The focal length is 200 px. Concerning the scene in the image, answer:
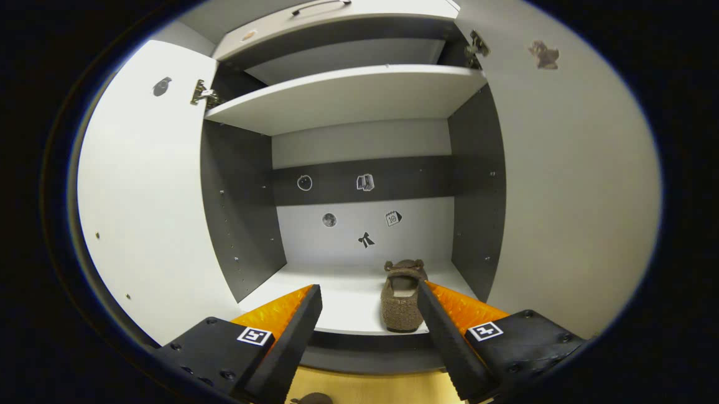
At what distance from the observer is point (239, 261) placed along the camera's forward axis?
14.15 inches

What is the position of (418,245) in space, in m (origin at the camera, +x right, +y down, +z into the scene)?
(0.163, 0.139, 0.528)

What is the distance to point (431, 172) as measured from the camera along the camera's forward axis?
19.65 inches

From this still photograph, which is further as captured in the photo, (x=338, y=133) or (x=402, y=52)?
(x=338, y=133)

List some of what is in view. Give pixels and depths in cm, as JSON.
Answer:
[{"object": "shoe cabinet", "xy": [351, 95], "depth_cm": 29.9}]

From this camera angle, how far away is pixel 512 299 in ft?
0.543

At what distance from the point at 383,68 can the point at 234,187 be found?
383mm

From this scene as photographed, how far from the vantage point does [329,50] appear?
0.308m

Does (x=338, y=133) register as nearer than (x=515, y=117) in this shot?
No

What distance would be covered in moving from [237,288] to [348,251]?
32.6 centimetres

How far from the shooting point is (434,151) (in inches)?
19.32

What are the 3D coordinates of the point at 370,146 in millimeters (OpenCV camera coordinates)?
(29, -166, 513)

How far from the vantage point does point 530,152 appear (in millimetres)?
141

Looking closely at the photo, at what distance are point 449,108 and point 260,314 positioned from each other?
0.483m

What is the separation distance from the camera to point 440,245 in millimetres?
519

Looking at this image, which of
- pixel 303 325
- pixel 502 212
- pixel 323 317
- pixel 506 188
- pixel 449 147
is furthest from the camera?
pixel 449 147

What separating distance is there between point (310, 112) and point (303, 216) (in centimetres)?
32.7

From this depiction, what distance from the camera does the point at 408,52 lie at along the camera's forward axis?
32.5 cm
